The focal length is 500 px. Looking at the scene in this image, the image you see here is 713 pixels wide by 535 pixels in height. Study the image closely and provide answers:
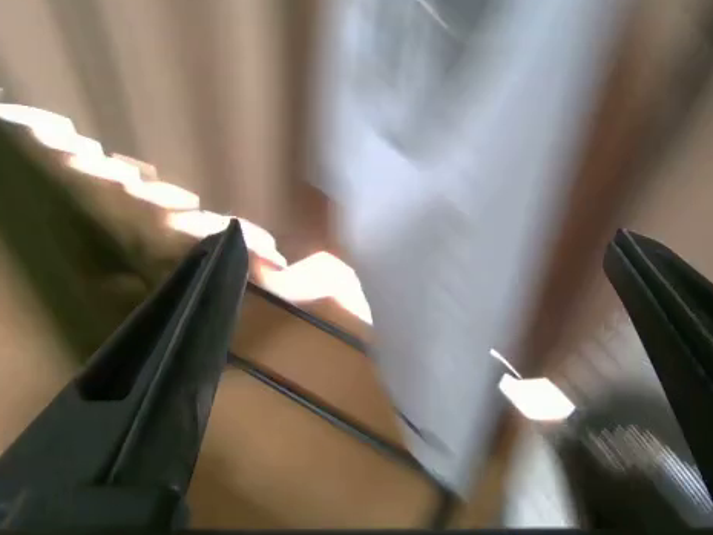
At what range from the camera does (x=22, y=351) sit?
3.221 ft

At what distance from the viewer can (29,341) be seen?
3.267 feet

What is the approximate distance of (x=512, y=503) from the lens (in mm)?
531

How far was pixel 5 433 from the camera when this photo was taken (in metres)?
0.894

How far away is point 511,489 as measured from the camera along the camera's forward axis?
543mm

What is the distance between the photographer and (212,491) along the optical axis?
2.688 ft

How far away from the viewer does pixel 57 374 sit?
3.152 ft
